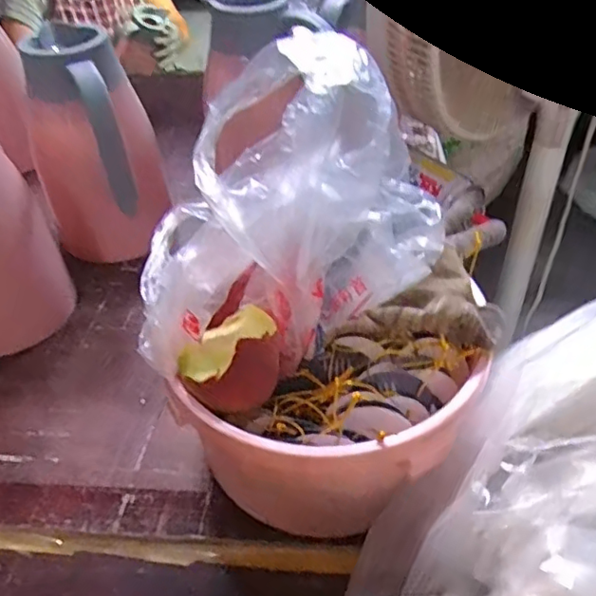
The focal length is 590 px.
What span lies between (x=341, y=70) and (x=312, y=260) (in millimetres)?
116

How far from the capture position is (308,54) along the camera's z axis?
0.37m

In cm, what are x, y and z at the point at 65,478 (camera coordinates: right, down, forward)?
(-18.6, 14.4, 47.1)

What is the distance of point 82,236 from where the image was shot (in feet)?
2.20

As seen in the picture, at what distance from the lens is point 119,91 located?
1.957 ft

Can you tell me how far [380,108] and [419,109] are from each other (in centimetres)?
37.5

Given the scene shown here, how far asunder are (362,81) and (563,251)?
1769mm

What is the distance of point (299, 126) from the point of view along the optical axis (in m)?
0.34

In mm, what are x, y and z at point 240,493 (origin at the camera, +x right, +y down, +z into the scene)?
(-44, 149, 452)

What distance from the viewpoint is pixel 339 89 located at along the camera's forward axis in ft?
1.13

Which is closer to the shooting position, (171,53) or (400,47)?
(400,47)

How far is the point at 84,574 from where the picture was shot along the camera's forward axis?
0.42 m

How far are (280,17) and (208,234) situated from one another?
37.2 cm

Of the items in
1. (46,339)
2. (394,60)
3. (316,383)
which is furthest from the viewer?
(394,60)

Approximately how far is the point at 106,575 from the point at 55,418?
159 millimetres

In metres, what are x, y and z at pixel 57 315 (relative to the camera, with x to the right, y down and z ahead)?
(-0.242, 0.018, 0.595)

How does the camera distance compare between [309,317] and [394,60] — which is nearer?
[309,317]

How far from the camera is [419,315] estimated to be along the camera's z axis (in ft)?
1.20

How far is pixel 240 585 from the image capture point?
43.6cm

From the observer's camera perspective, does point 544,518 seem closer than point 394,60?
Yes

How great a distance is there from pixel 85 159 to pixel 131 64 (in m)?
0.97

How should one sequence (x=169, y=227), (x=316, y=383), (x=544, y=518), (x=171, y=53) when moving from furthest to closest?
(x=171, y=53) > (x=169, y=227) > (x=316, y=383) > (x=544, y=518)

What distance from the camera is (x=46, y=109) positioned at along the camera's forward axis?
588mm
